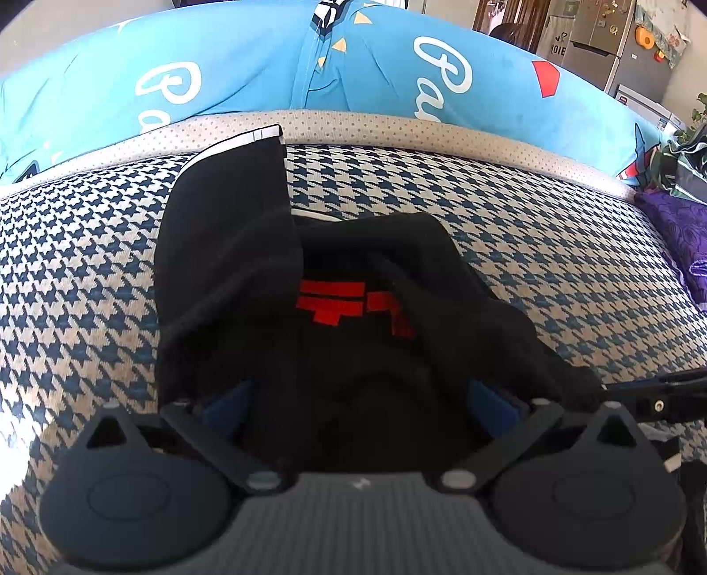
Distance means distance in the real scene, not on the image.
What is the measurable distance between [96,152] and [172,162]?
0.363ft

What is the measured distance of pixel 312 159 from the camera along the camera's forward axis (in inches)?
11.81

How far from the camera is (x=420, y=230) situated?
7.15 inches

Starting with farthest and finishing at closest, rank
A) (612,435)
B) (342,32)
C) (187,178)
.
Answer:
(342,32) → (187,178) → (612,435)

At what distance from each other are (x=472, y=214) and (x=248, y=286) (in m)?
0.213

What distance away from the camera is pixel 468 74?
0.324m

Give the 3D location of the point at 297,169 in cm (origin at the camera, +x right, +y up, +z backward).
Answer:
(-5.9, 12.6, -28.4)

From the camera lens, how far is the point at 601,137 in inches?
15.58

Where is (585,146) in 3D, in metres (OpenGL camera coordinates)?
(0.368, 0.260, -0.401)

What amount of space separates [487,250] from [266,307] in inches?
7.23

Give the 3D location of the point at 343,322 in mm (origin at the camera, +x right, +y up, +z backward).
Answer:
(-9, -9, -173)

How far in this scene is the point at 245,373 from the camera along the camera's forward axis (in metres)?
0.142

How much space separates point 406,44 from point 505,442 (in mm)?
406

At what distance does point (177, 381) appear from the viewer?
130 millimetres

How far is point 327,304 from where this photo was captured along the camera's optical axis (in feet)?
0.584

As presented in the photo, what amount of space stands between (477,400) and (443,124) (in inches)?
13.38

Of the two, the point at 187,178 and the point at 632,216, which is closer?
the point at 187,178

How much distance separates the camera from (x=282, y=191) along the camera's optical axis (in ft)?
0.632

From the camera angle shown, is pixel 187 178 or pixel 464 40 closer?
pixel 187 178

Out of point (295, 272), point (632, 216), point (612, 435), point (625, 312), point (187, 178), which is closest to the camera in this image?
point (612, 435)

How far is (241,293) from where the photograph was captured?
0.153m

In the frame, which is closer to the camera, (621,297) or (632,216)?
(621,297)

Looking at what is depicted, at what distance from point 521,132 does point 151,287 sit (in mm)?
470
